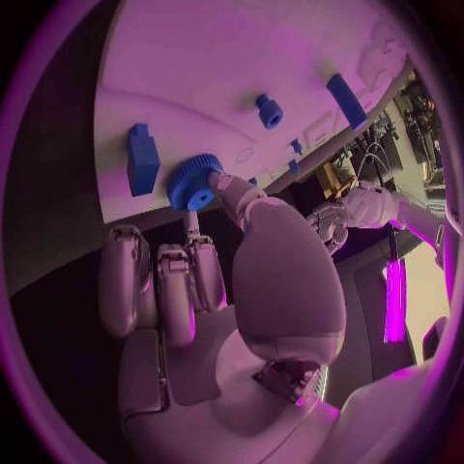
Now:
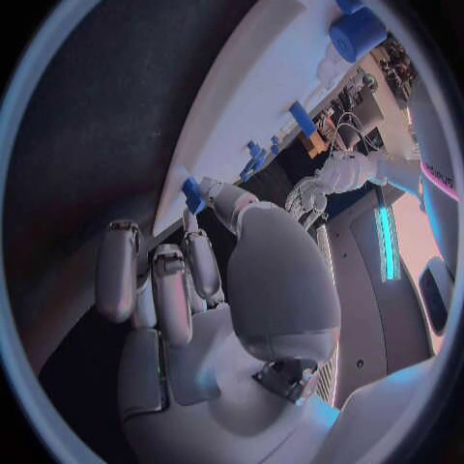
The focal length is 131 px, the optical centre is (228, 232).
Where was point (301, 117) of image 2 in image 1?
[345, 94]
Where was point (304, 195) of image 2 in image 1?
[323, 223]
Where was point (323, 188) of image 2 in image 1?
[344, 219]
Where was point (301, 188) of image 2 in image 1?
[320, 213]
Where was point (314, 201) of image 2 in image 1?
[334, 231]
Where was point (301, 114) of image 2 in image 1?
[345, 91]
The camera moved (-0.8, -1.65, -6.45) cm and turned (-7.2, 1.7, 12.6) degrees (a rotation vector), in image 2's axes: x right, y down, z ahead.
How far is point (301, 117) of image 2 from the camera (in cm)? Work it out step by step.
Same point in image 1: (345, 94)
Lens distortion: too large to triangulate
Depth by eye ~ 11.4 cm
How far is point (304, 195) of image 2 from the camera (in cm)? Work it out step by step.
Same point in image 1: (323, 223)
Lens distortion: too large to triangulate
Depth by eye ~ 36.5 cm
